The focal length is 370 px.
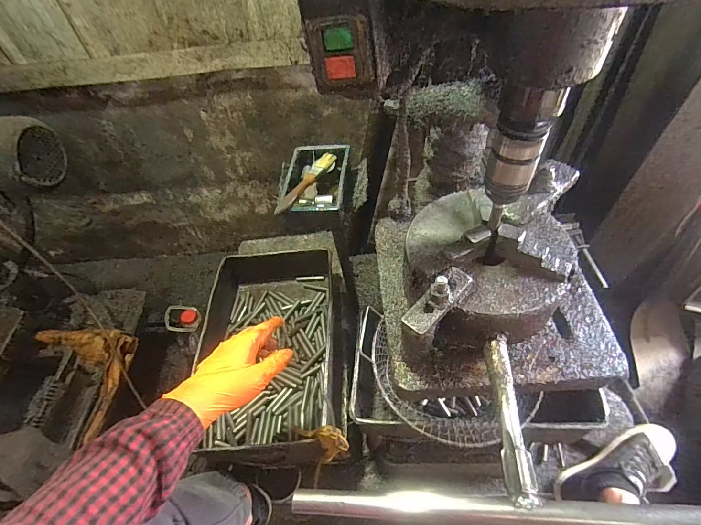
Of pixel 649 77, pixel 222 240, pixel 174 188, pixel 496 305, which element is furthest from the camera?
pixel 222 240

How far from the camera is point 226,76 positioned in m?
1.170

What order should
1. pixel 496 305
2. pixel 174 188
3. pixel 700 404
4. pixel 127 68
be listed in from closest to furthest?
pixel 496 305 < pixel 127 68 < pixel 700 404 < pixel 174 188

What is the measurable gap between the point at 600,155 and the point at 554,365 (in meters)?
1.050

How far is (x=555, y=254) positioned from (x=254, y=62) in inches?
41.77

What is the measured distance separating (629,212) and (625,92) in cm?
37.0

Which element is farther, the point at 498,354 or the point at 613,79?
the point at 613,79

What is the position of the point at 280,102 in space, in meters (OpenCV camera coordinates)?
(-0.234, -0.534, 1.253)

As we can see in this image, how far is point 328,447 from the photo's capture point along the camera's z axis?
62.5 cm

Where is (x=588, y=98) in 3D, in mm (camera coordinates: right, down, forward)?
(666, -458, 1054)

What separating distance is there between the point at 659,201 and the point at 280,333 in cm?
104.4

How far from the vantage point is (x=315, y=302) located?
943 millimetres

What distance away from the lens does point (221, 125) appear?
4.357 feet

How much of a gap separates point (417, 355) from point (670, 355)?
4.992ft

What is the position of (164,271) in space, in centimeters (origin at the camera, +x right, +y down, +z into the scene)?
(-95.1, 4.5, 189.0)

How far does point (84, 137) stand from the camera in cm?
136.1

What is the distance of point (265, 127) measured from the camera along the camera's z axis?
134.2 cm

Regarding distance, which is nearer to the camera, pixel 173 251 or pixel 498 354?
pixel 498 354

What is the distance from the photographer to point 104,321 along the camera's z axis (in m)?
1.202

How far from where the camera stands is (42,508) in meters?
0.319

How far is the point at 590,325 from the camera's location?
45.9 centimetres

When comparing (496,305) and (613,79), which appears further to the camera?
(613,79)

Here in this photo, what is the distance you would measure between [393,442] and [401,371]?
0.443 metres
